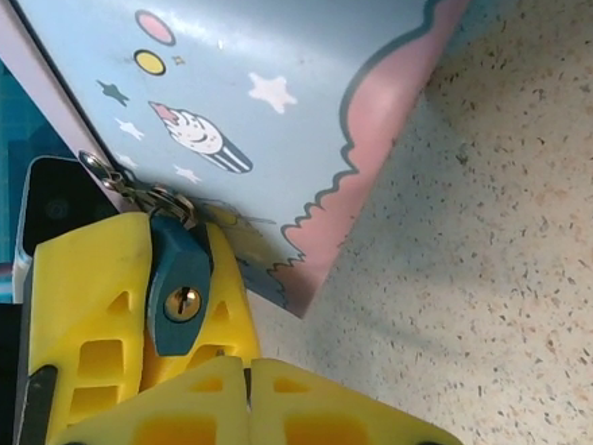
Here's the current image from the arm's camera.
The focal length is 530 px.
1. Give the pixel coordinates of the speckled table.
(538, 266)
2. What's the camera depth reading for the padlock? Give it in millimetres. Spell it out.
one hundred twelve millimetres
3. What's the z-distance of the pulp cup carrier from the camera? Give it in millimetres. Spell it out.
no pulp cup carrier visible
